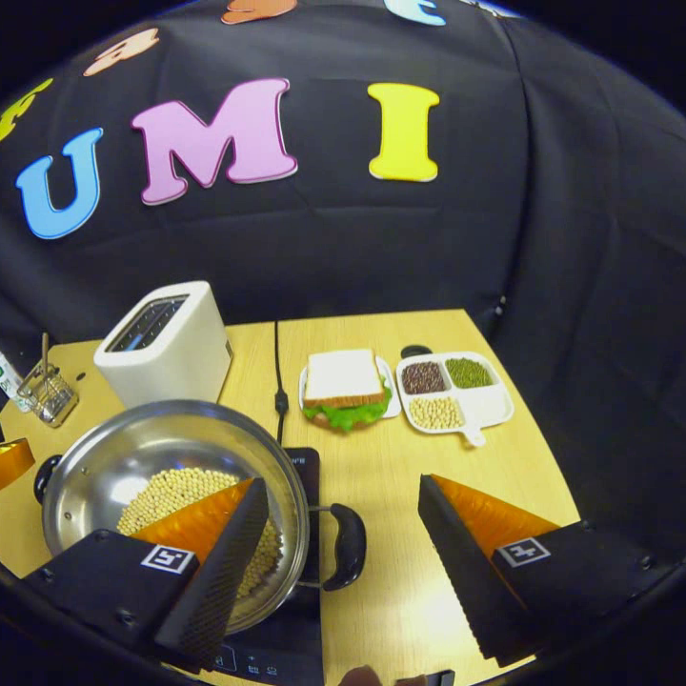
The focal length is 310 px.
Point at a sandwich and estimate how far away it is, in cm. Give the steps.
Position in the image: (348, 392)
Edge pixels: (304, 393), (389, 388)
Size in pixels = √((389 - 304)² + (393 - 388)²) = 85 px
Physical size ≈ 10.8 cm
Depth = focal length × physical size / size in pixels = 310 × 10.8 / 85 = 39.4 cm
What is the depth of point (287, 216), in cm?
62.1
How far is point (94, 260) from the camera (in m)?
0.60
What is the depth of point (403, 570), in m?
0.22
